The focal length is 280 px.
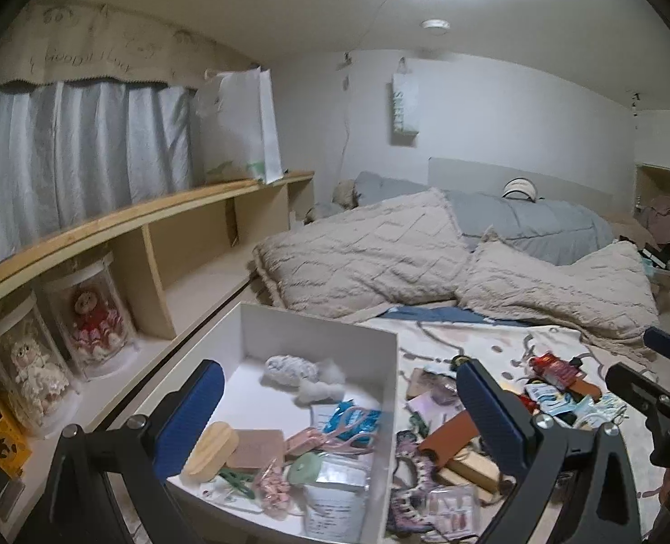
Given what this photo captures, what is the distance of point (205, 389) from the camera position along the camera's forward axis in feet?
0.294

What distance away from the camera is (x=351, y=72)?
1.085 m

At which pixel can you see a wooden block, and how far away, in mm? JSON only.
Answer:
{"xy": [212, 450], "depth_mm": 258}

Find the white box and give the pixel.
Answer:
(381, 430)

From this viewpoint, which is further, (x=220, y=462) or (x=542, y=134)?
(x=542, y=134)

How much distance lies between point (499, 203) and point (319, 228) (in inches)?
27.63

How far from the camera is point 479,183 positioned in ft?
3.761

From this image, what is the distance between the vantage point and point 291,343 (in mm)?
444

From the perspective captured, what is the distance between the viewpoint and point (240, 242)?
1155 millimetres

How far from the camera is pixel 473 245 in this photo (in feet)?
2.945

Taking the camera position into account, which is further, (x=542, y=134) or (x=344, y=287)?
(x=542, y=134)

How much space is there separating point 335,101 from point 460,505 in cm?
145.9

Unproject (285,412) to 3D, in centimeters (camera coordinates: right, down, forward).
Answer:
(-7.4, 20.8, 37.2)

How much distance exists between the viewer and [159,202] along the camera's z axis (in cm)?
44.1

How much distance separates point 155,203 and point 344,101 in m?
1.068

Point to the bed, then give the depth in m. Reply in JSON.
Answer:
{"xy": [476, 335], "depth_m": 0.558}

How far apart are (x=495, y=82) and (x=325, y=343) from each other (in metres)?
1.381

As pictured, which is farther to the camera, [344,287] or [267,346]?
[344,287]

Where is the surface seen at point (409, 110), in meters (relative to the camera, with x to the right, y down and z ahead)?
(0.317, -0.699, 1.024)

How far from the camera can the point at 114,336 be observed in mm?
403
